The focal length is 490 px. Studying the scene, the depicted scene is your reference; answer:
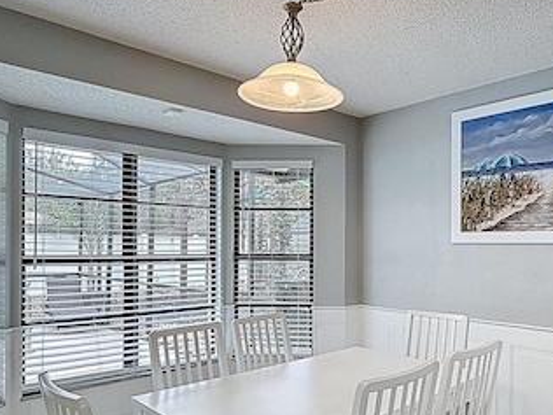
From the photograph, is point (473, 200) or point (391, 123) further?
point (391, 123)

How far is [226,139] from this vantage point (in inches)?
166

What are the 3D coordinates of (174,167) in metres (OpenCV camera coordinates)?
(-0.80, -0.30, 4.15)

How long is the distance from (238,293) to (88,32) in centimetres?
233

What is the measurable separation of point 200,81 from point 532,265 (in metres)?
2.53

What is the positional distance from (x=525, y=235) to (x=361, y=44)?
5.43 feet

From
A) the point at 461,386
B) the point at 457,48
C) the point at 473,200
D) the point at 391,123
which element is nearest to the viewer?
the point at 461,386

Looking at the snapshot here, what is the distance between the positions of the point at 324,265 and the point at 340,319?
50 centimetres

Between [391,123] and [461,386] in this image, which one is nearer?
[461,386]

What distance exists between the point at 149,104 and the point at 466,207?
231 cm

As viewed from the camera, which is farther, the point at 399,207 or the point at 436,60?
the point at 399,207

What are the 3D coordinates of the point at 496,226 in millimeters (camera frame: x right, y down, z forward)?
(1571, 143, 3338)

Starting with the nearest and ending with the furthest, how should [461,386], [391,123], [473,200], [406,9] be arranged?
[461,386] < [406,9] < [473,200] < [391,123]

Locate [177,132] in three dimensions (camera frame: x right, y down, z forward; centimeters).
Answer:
(-75, -57, 405)

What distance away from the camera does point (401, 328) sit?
12.8ft

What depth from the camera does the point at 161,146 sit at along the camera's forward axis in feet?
13.2

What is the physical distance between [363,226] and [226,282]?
132 cm

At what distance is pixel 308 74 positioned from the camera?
201cm

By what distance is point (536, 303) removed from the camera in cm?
308

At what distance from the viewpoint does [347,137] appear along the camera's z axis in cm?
434

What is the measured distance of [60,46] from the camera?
2.83 m

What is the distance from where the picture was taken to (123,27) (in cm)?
284

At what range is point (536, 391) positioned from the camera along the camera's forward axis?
301cm
